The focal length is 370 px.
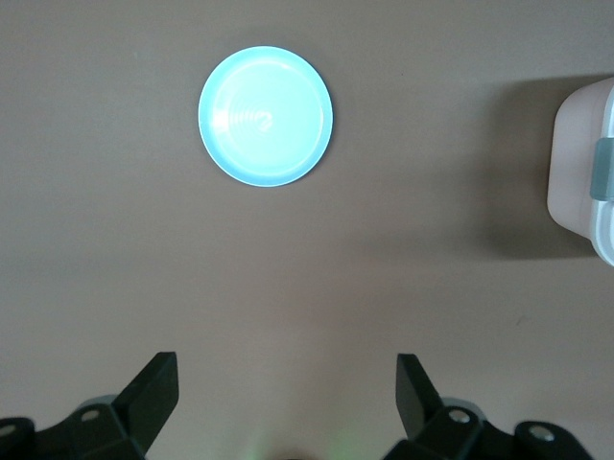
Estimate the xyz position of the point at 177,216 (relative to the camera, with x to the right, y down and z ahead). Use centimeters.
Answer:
(-20.3, -2.7, 56.6)

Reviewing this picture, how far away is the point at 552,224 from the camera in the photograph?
0.551 m

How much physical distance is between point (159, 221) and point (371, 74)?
14.89 inches

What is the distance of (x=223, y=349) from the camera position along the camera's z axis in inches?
24.44

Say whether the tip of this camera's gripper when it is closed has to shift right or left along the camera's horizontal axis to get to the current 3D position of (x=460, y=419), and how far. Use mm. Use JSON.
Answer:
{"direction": "right", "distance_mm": 52}

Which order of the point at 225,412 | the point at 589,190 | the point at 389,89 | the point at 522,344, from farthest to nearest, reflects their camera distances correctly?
the point at 225,412 → the point at 522,344 → the point at 389,89 → the point at 589,190

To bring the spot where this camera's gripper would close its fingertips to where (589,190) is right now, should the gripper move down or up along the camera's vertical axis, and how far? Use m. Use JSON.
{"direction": "up", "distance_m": 0.110}

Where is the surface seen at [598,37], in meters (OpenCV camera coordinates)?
(0.379, -0.258, 0.486)

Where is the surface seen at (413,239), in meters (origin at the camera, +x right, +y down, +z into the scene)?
(0.156, 0.008, 0.563)

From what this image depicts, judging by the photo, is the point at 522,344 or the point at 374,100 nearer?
the point at 374,100

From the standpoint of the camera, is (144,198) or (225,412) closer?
(144,198)

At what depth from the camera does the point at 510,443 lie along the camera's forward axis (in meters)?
0.099

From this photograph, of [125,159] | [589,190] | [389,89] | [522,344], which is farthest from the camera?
[522,344]

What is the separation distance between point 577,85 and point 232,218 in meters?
0.516

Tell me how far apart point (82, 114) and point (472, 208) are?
584 millimetres

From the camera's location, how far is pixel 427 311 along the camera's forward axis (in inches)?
23.33

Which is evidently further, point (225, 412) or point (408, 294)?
point (225, 412)

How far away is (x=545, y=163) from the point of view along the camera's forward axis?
0.529 m

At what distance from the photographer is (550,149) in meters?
0.524

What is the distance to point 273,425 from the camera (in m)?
0.657

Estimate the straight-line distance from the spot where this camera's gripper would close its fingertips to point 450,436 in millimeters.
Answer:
84

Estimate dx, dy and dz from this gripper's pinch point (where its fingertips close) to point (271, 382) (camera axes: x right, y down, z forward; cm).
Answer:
(-5.5, 19.2, 47.0)

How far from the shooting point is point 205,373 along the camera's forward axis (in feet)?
2.079

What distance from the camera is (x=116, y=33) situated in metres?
0.504

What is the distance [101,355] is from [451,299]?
1.941ft

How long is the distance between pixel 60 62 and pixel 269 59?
295 millimetres

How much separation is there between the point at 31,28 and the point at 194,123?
9.82 inches
